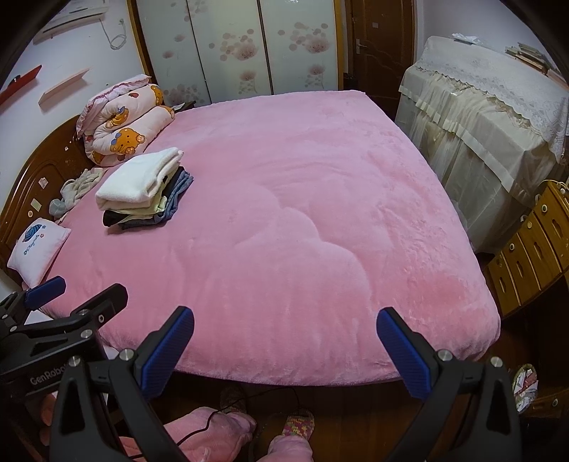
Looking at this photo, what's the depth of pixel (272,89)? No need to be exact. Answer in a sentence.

Along the camera's viewing axis, pixel (272,89) is 1799 mm out.

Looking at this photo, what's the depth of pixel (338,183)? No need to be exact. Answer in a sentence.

Along the camera's viewing axis, pixel (338,183) is 664 mm out.

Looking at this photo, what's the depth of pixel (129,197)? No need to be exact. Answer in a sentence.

Along the camera's viewing axis, pixel (129,197) is 541 mm out.

